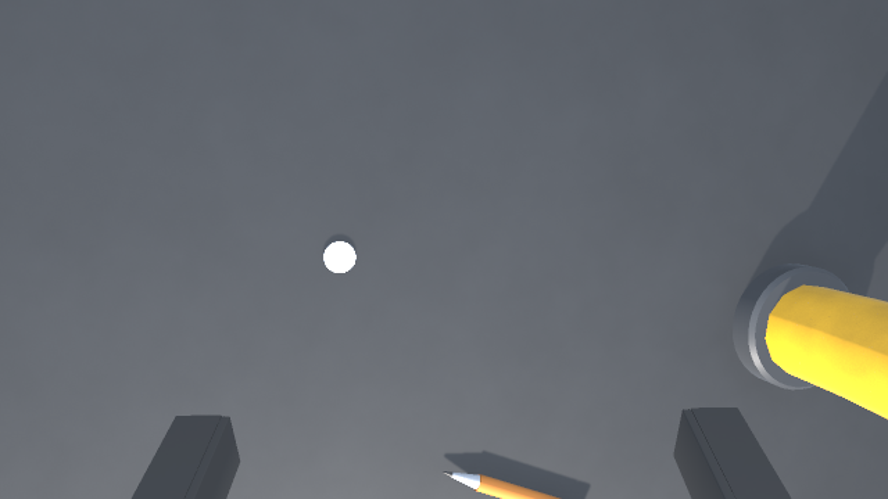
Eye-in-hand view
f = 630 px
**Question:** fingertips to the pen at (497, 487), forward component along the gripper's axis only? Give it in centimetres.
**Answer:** Something like 20.9 cm.

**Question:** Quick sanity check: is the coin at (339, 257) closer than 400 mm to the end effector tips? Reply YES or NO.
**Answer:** YES

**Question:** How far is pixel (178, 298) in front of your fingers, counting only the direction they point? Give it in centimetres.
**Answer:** Approximately 22.8 cm.

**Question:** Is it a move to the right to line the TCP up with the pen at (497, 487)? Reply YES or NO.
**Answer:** YES

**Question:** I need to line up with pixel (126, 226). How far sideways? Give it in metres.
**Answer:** That's 0.186 m to the left.

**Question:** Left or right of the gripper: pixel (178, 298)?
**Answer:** Looks like left.

